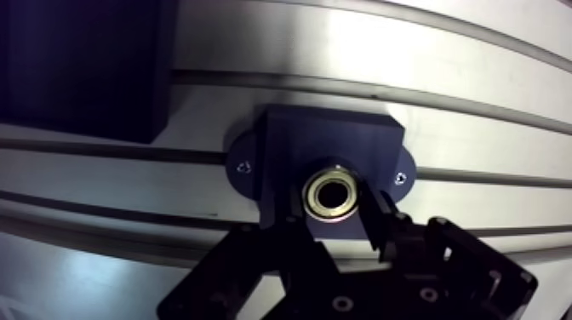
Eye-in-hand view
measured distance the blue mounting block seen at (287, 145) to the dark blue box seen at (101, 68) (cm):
11.6
